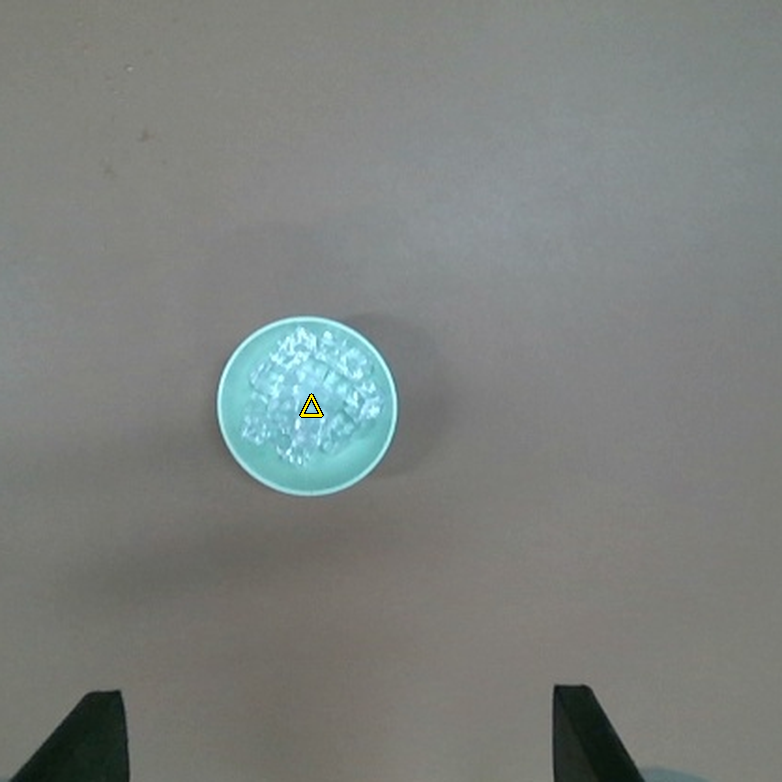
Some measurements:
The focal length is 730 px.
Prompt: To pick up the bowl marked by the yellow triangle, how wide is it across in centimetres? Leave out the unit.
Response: 13.5

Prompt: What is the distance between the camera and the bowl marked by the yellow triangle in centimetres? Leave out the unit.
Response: 56.0

